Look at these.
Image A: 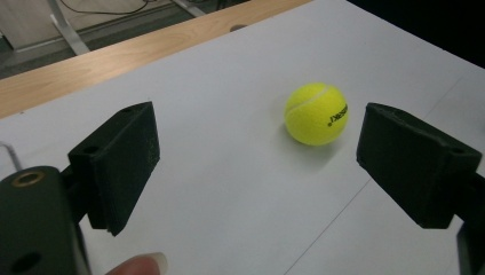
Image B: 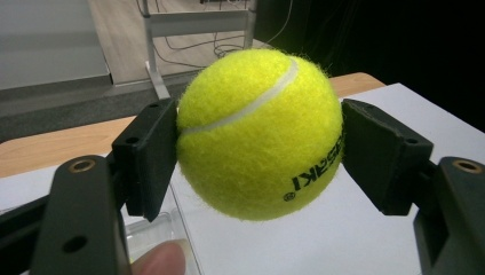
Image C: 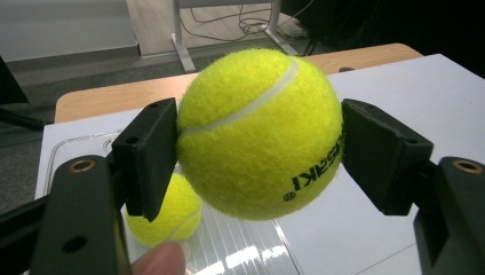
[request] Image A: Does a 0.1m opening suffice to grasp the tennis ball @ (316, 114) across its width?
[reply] Yes
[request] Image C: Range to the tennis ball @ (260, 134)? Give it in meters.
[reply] The tennis ball @ (260, 134) sits 0.068m from the camera.
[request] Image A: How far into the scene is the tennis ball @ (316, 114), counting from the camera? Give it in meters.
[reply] The range from the camera to the tennis ball @ (316, 114) is 0.240m.
